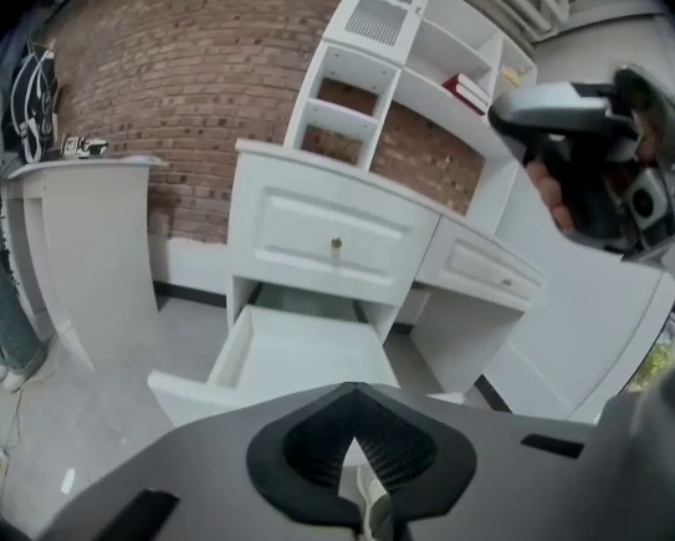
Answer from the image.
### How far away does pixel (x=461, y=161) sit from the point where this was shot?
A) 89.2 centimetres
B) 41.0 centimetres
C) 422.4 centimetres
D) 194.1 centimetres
A

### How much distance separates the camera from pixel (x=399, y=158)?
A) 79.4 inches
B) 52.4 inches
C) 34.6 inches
C

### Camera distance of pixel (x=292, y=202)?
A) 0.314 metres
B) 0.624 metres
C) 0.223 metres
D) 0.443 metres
A

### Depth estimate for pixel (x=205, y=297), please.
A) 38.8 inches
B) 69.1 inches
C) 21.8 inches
A

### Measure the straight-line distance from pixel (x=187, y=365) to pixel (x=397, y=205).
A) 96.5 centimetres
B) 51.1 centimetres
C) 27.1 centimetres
A

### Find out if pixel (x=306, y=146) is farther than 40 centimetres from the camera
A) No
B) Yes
B

